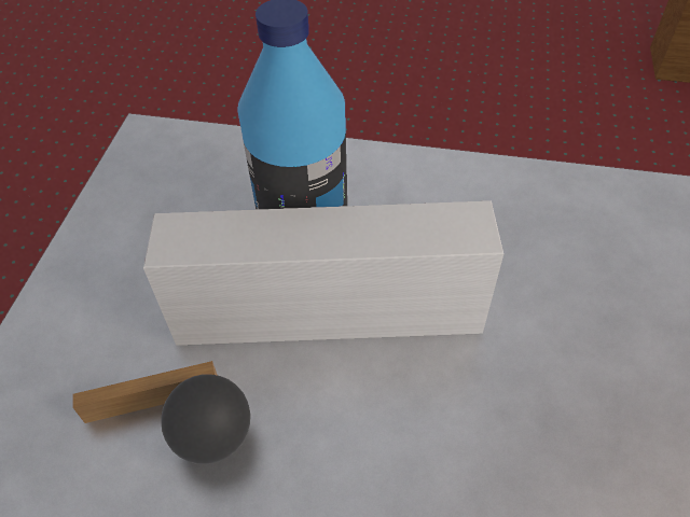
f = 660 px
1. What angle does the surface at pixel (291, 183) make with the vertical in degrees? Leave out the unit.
0
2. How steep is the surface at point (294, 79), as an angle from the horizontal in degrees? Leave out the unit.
63
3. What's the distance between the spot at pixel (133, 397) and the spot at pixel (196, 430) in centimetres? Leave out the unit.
7.4
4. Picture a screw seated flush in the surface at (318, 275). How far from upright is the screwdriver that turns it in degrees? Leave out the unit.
90
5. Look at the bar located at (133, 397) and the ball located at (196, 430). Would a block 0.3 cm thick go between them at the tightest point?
yep
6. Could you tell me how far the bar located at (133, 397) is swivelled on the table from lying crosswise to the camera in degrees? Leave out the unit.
15
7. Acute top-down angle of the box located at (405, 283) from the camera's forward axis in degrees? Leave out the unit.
90
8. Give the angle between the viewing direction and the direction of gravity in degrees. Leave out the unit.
39
